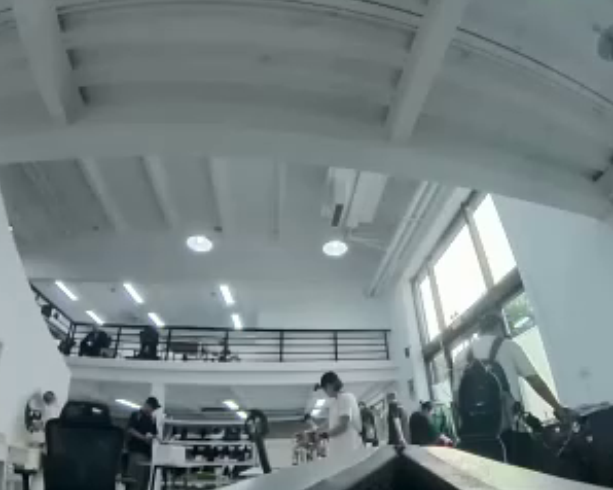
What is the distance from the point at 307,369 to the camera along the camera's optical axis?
659.1 centimetres

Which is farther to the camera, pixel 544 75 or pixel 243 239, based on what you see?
pixel 243 239

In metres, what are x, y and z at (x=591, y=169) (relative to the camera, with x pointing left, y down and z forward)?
(-2.305, -0.747, 1.932)

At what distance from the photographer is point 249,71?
170.2cm

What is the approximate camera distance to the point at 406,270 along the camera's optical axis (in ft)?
22.884

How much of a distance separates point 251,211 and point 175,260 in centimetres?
223.6

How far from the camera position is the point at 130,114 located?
1735 millimetres

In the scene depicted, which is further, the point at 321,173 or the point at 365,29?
the point at 321,173

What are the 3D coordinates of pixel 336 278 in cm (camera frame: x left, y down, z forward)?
(-72.2, 83.5, 777.8)

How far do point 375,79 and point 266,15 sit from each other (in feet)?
2.165

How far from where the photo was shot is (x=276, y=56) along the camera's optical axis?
1.632 metres

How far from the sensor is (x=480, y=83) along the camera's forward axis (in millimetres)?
1591

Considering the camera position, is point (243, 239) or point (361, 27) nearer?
point (361, 27)

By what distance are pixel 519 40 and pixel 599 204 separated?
1581 mm

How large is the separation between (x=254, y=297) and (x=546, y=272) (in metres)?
6.336

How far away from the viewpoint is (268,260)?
25.704ft

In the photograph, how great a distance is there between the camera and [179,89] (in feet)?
5.827

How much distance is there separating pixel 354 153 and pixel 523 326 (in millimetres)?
3360

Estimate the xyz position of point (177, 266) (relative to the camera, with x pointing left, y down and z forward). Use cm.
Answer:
(310.4, 46.1, 766.5)

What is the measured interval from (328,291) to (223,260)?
265.3 cm

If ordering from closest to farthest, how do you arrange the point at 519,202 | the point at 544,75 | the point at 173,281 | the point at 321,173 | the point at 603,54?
1. the point at 603,54
2. the point at 544,75
3. the point at 519,202
4. the point at 321,173
5. the point at 173,281

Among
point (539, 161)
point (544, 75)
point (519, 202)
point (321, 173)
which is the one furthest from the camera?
point (321, 173)

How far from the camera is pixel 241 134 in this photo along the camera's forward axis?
173.0 cm
